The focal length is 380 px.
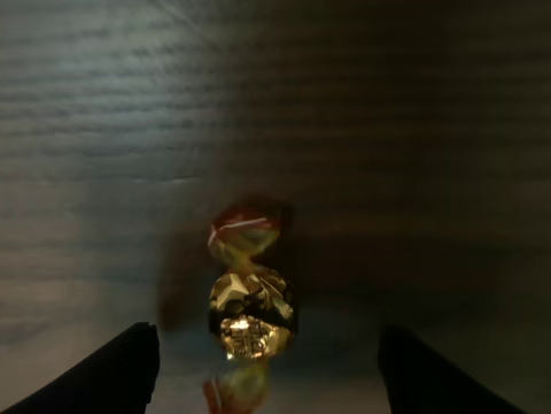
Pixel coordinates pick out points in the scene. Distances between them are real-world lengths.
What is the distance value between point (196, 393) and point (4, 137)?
0.081 metres

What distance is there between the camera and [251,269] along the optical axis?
8.9 cm

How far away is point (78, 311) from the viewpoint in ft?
0.324

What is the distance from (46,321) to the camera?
10.0 centimetres

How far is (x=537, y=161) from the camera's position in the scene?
0.086 m

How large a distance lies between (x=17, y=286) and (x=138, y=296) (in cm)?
3.1

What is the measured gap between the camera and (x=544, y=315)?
0.098 metres

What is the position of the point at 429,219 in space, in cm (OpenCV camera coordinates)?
(3.7, 0.3, 9.0)

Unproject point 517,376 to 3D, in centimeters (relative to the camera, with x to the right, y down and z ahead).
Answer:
(6.8, 4.8, 10.5)

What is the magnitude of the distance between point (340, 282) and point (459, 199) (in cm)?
3.5

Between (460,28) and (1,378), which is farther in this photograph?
(1,378)

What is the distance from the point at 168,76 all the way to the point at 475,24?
0.064 m

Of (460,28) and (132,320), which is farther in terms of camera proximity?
(132,320)

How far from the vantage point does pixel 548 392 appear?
0.106 m

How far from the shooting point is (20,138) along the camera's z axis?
0.083m

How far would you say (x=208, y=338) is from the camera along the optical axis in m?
0.100

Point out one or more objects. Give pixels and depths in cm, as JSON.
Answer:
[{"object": "gold-wrapped candy", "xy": [249, 301], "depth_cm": 8.8}]
